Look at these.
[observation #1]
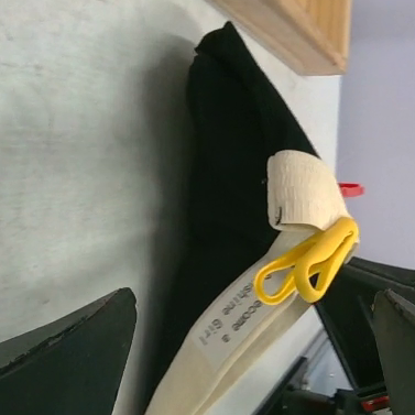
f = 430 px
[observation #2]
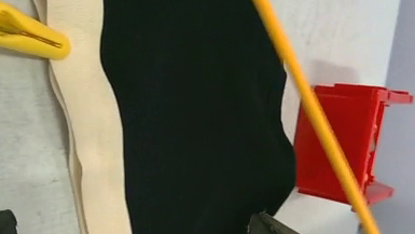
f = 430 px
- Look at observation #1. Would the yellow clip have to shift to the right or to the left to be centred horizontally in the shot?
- left
